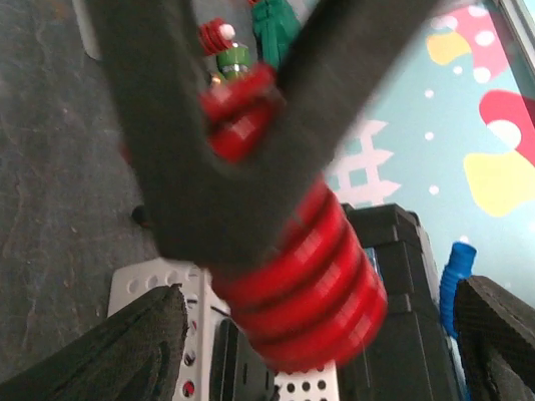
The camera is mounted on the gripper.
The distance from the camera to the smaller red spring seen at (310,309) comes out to 2.5 inches.
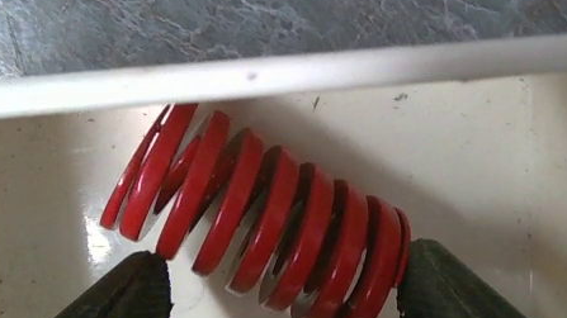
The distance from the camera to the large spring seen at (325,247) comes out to 3.7 inches.
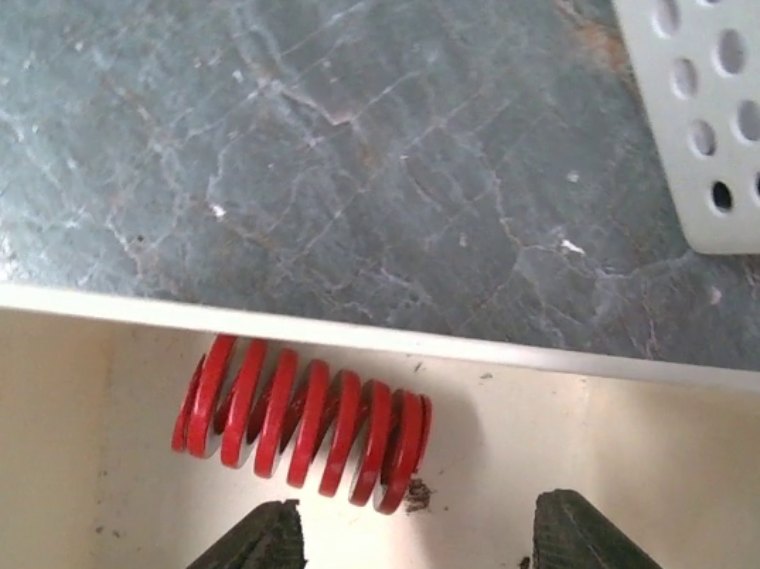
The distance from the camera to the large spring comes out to 4.4 inches.
